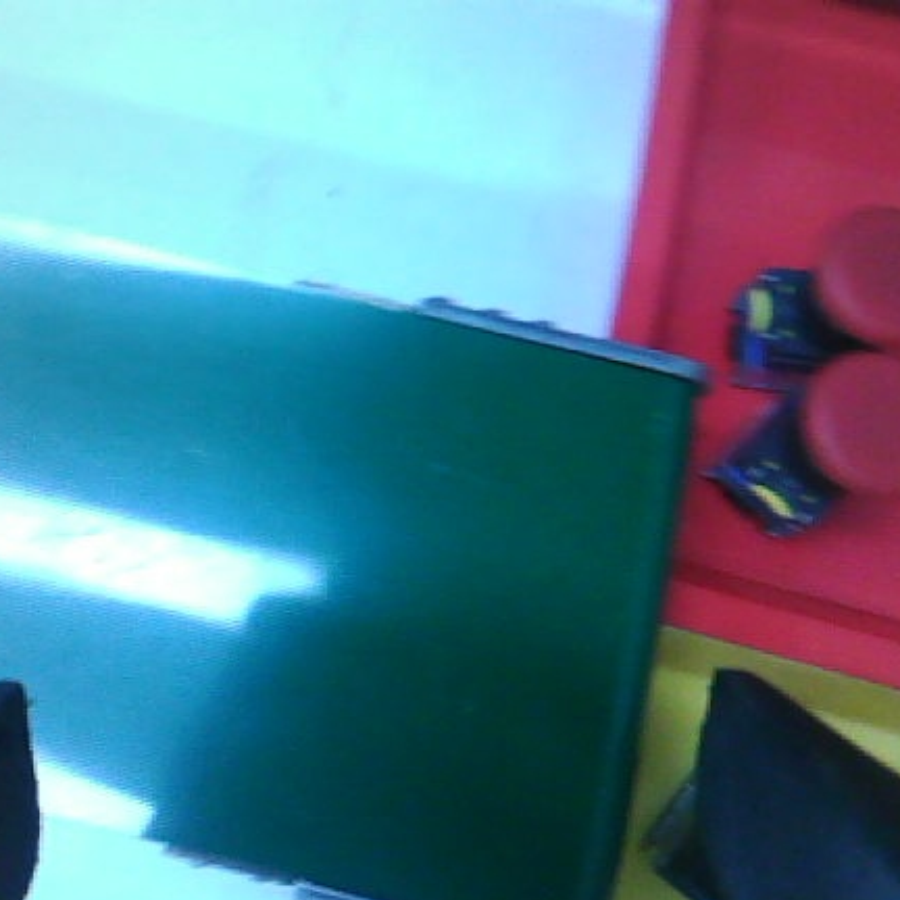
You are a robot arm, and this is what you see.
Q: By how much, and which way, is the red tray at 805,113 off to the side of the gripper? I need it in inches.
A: 5.8 inches to the right
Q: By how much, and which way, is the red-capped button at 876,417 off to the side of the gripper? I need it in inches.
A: 5.0 inches to the right
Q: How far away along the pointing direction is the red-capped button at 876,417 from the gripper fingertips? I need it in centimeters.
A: roughly 15.9 centimeters
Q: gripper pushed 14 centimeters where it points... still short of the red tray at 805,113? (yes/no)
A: yes
